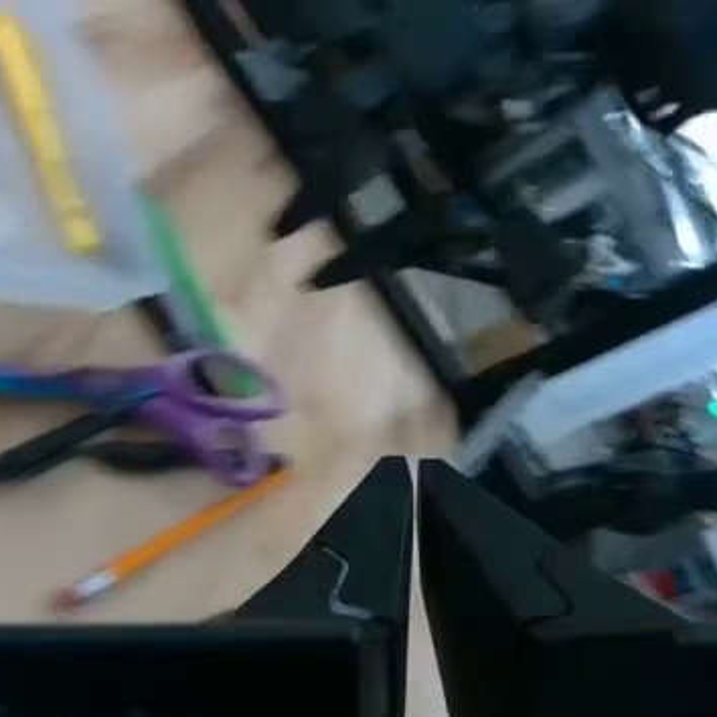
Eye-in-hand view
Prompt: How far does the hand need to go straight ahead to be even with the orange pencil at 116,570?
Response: 11.3 cm.

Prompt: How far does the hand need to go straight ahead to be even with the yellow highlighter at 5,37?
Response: 27.6 cm.

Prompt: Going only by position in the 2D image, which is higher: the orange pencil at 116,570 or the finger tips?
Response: The finger tips.

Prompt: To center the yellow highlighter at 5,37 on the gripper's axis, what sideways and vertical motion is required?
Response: 19.1 cm to the left, 10.3 cm up.

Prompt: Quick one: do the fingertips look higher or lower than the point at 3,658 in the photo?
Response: Higher.

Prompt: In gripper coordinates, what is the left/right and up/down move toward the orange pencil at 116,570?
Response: 10.2 cm to the left, 10.2 cm down.

